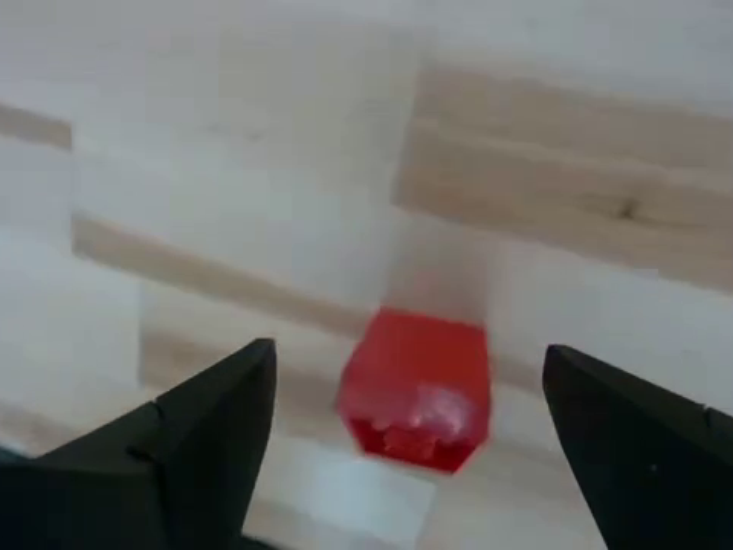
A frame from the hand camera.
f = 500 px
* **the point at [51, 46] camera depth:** 14.1cm.
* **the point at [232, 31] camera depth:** 12.9cm.
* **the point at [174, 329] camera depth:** 16.7cm.
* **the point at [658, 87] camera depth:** 11.3cm.
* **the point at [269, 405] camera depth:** 9.8cm.
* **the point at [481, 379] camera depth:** 11.2cm.
